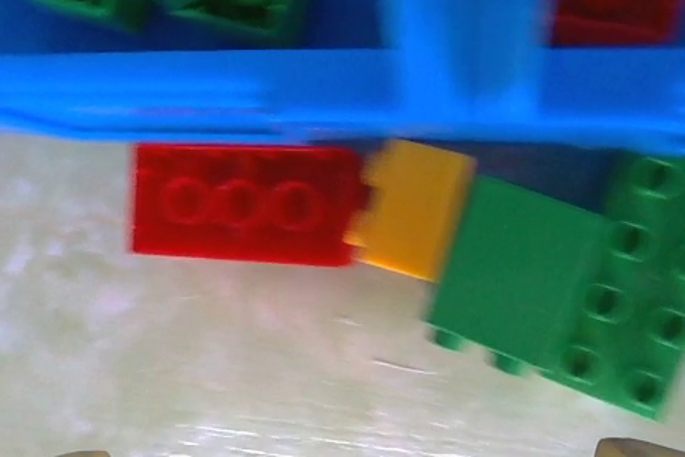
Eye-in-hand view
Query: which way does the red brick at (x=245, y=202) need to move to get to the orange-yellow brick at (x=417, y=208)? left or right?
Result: Right
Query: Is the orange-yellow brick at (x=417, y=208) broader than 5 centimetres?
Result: No
